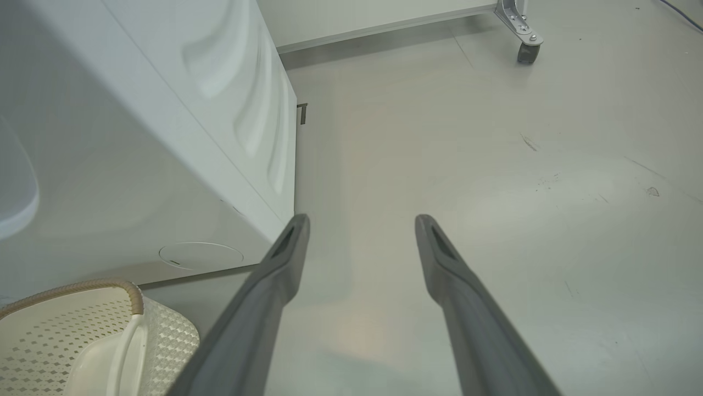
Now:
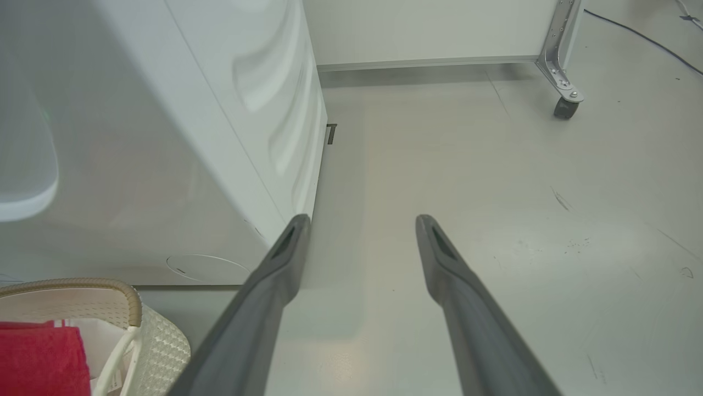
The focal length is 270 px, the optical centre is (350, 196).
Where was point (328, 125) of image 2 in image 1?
[299, 106]
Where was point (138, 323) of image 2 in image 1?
[141, 311]
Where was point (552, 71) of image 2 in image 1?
[511, 18]
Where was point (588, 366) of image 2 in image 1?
[564, 289]
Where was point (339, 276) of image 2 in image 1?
[327, 246]
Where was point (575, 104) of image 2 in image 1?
[536, 47]
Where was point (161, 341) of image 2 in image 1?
[167, 326]
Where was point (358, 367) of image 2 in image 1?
[354, 322]
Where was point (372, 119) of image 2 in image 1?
[342, 92]
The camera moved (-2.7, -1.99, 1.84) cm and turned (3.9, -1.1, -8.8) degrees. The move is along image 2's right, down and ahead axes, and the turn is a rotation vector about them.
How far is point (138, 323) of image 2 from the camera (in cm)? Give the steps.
In image 1: (141, 311)
Lens distortion: small
Without the rotation = (141, 311) rotated by (-3.9, 1.1, 8.8) degrees = (127, 297)
Parallax in y = 297 - 323 = -26 px
Pixels from centre = 297 - 196 = 101 px
Depth = (focal length * move down - pixels from centre * move ahead) / parallax = (270 * (-1.99) - 101 * 1.84) / (-26) = (-537.3 - 185.84) / (-26) = -723.14 / (-26) = 27.8 cm
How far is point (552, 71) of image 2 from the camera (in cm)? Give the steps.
In image 1: (511, 18)
Lens distortion: small
Without the rotation = (511, 18) rotated by (-3.9, 1.1, 8.8) degrees = (535, 67)
Parallax in x = 535 - 552 = -17 px
Pixels from centre = 535 - 350 = 185 px
Depth = (focal length * move right - pixels from centre * move ahead) / parallax = (270 * (-2.7) - 185 * 1.84) / (-17) = (-729 - 340.4) / (-17) = -1069.4 / (-17) = 62.9 cm
